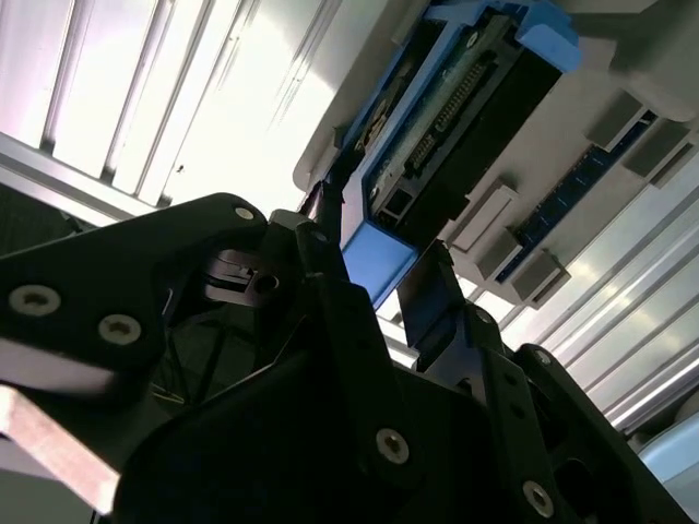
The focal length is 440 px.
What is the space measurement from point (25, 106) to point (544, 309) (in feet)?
1.312

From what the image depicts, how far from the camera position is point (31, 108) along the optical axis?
0.272 meters

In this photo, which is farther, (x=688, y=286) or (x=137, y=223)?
(x=688, y=286)

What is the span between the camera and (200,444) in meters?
0.060

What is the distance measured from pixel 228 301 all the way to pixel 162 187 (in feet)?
0.753

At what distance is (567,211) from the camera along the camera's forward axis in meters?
0.273

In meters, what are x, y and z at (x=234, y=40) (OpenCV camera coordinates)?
(-0.067, -0.129, 0.254)

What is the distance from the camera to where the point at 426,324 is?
0.422 feet

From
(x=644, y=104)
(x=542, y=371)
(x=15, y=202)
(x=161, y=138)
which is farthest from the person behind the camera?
(x=15, y=202)

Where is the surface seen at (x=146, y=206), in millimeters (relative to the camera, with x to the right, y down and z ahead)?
(-142, -38, 306)

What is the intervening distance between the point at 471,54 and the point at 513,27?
0.016 meters

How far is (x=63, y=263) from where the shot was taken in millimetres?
70

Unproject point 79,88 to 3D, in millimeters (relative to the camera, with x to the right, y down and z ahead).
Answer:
(-167, -106, 266)

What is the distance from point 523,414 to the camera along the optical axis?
3.30 inches

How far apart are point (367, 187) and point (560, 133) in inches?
7.27

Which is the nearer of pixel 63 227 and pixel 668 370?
pixel 668 370

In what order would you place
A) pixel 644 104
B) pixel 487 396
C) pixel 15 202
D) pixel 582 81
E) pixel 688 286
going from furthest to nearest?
pixel 15 202 > pixel 688 286 > pixel 582 81 > pixel 644 104 > pixel 487 396

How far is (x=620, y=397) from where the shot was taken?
410 mm

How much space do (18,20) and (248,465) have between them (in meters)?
0.306

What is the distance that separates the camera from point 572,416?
100 mm

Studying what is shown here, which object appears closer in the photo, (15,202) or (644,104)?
(644,104)

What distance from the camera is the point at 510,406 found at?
3.31 inches

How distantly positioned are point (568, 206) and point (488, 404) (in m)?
0.229
